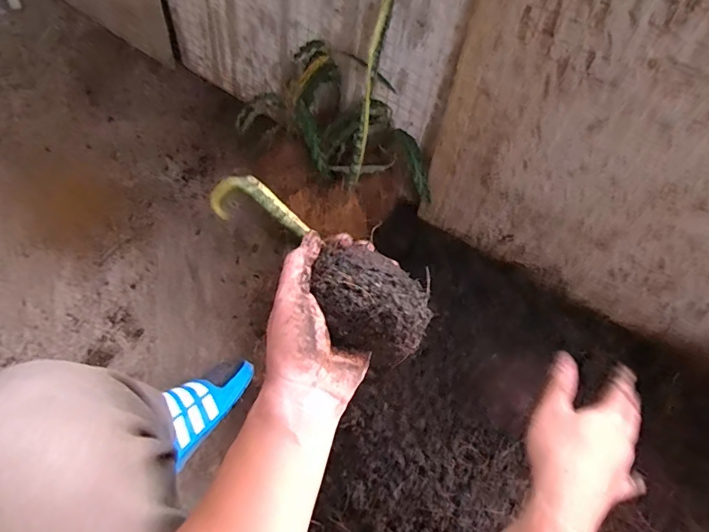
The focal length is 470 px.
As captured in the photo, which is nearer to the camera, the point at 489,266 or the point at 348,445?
the point at 348,445

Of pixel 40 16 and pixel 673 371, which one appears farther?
pixel 40 16

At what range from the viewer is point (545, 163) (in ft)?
2.053

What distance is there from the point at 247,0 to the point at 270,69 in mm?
120

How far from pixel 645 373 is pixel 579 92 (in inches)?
17.91

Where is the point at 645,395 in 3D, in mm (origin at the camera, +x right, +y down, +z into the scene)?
(454, 200, 710)

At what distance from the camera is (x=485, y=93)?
1.992 feet

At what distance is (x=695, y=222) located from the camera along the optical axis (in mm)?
558

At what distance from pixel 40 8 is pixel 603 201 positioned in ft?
3.997

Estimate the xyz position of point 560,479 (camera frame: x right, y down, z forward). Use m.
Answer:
(0.138, 0.141, 0.309)

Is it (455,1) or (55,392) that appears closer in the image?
(55,392)

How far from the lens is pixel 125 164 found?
929mm

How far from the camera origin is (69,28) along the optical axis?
1.055 m

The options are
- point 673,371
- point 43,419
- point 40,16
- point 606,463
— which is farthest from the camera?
point 40,16

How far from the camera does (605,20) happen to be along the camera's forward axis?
1.536ft

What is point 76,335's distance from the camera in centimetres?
79.7

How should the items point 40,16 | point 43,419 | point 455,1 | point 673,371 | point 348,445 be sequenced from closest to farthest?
point 43,419, point 455,1, point 348,445, point 673,371, point 40,16

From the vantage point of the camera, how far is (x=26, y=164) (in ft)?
3.072

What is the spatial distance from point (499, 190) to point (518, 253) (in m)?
0.131

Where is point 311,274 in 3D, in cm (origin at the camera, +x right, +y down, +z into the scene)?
(-2.8, 0.5, 32.2)

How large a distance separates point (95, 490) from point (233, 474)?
0.248ft

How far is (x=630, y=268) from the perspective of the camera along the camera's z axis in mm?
662

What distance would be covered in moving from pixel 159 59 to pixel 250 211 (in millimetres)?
439
